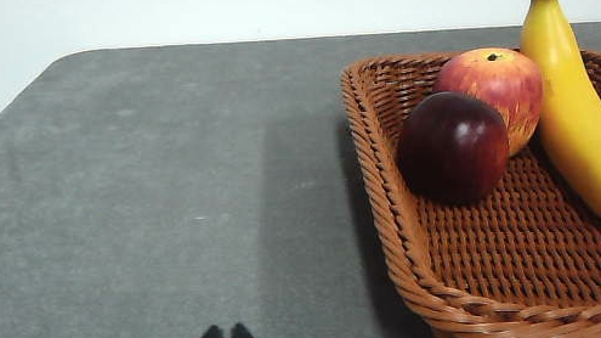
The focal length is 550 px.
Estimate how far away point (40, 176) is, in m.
0.44
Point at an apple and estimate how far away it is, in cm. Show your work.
Position in the image: (492, 86)
Opposite edges: (459, 55), (538, 121)
Apparent size = sqrt((538 - 459)**2 + (121 - 55)**2) = 103 px
True size ~ 6.7 cm
Depth = focal length * true size / apparent size = 550 * 6.7 / 103 = 35.8 cm
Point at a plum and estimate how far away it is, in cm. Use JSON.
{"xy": [452, 148], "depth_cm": 31.7}
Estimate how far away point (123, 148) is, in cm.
47.0
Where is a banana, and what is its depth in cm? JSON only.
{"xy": [565, 99], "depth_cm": 35.9}
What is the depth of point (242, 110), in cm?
52.2
